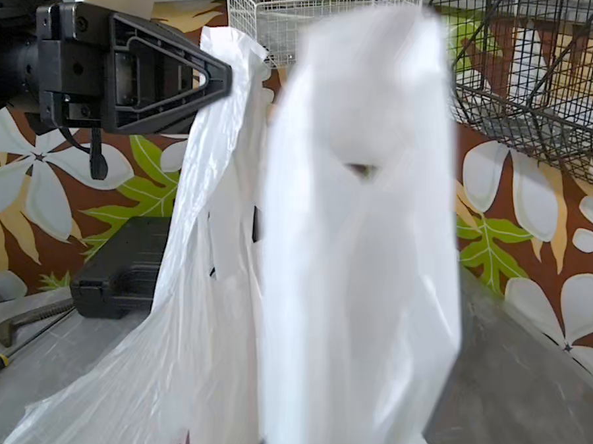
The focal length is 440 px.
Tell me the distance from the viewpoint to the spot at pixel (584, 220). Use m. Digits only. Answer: 0.512
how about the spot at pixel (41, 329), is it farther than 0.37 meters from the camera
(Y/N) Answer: Y
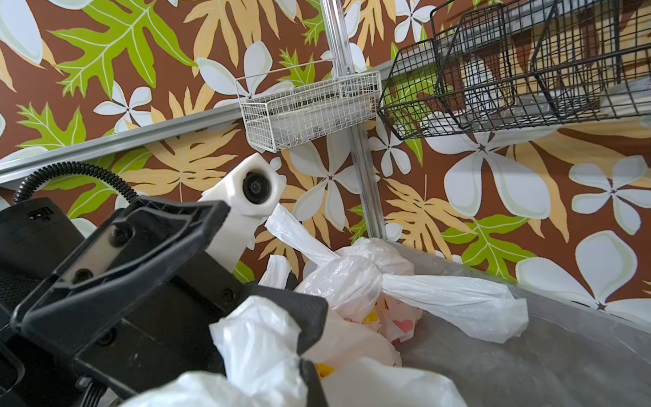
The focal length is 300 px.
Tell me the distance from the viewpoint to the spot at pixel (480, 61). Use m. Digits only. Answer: 0.497
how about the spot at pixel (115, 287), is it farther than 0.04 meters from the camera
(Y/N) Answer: Y
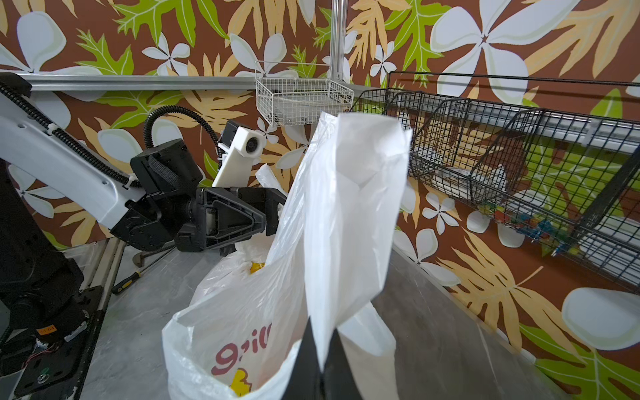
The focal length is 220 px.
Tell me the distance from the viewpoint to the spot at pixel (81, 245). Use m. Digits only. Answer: 0.649
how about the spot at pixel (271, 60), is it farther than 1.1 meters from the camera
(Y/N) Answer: N
